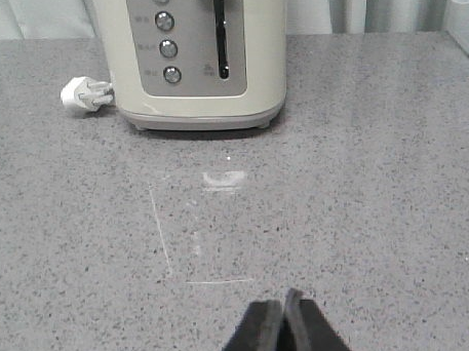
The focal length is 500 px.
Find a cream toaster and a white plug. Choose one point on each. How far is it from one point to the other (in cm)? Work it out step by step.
Cream toaster: at (196, 60), depth ≈ 39.3 cm
White plug: at (85, 93), depth ≈ 46.5 cm
Gap across the image ≈ 11.4 cm
Depth gap = 46.5 − 39.3 = 7.2 cm
Total distance = √(gap across the image² + depth gap²) = √(11.4² + 7.2²) = 13.5 cm
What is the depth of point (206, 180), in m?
0.402
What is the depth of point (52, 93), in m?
0.519
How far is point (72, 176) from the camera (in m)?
0.406
